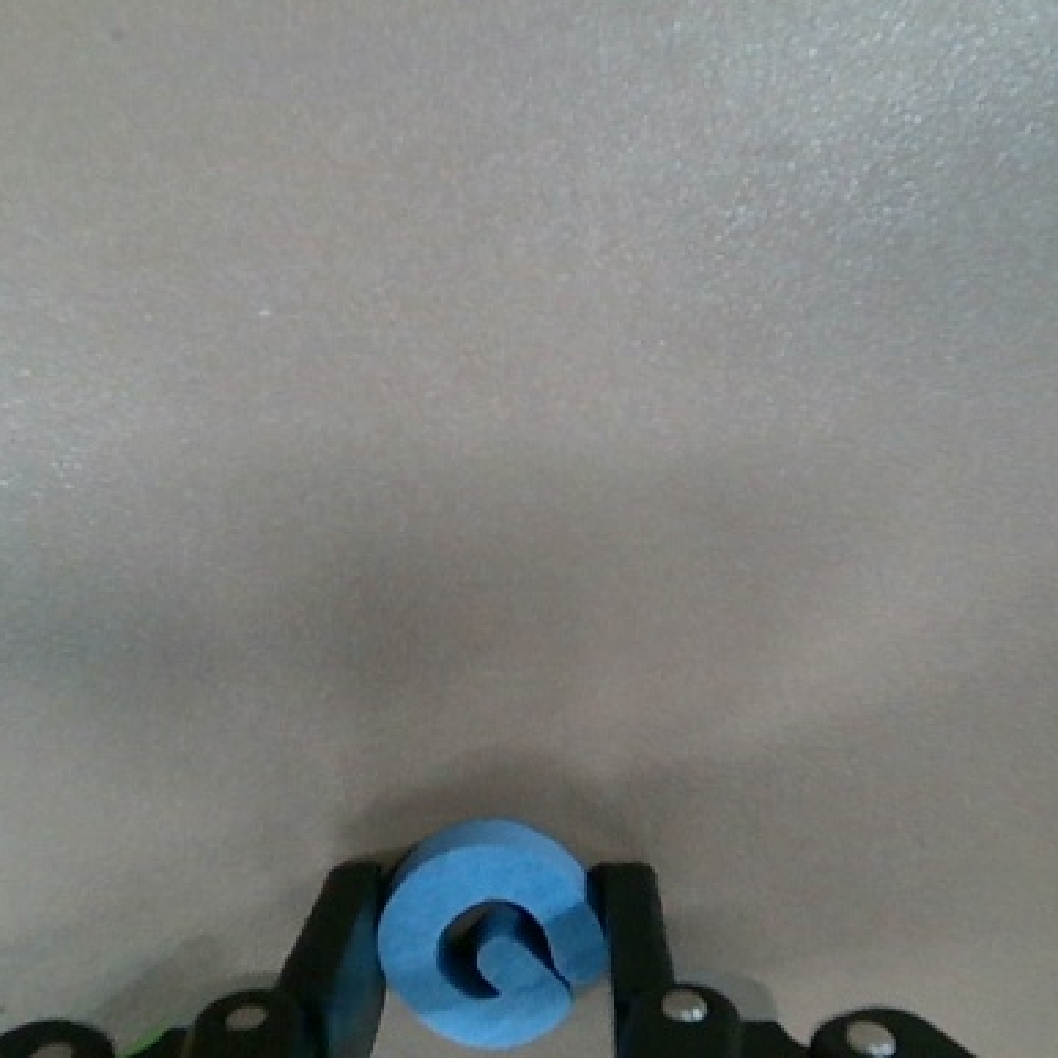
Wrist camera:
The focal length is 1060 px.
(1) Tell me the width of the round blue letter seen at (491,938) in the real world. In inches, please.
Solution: My estimate is 1.2 inches.
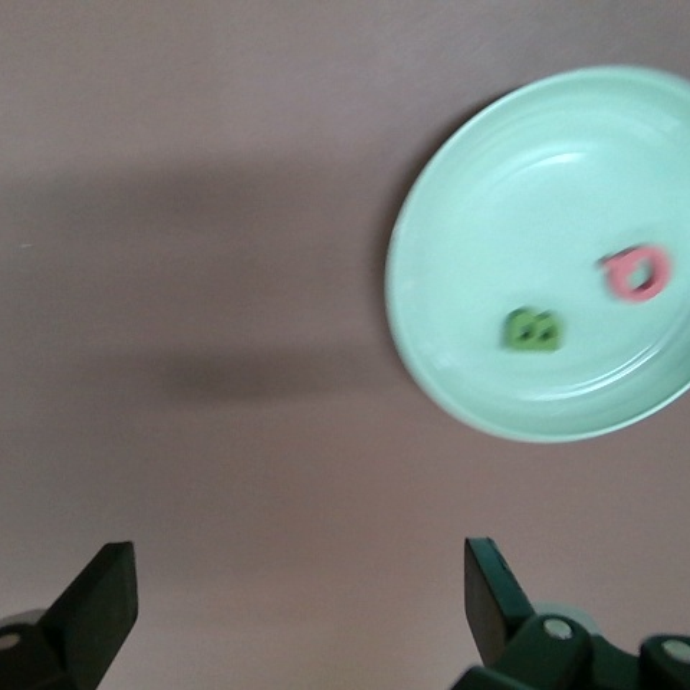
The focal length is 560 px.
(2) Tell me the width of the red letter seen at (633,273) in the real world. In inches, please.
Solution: My estimate is 1.4 inches.
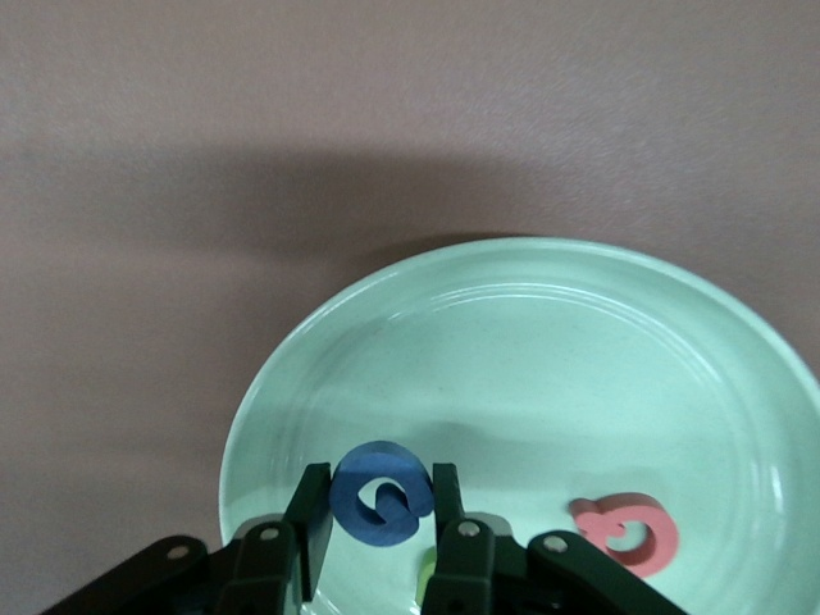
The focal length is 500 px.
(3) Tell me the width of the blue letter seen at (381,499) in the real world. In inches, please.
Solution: My estimate is 1.2 inches.
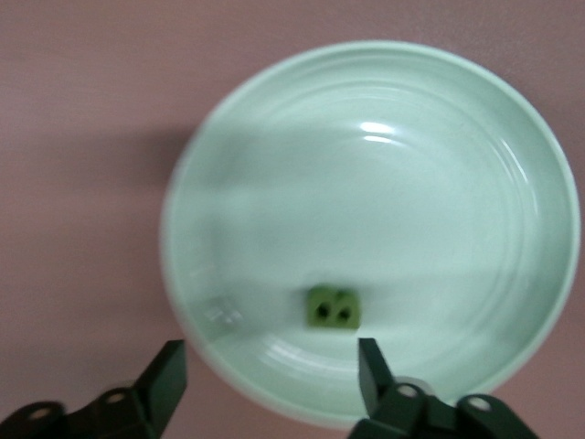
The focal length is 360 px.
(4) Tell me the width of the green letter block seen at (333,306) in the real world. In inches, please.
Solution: My estimate is 1.2 inches.
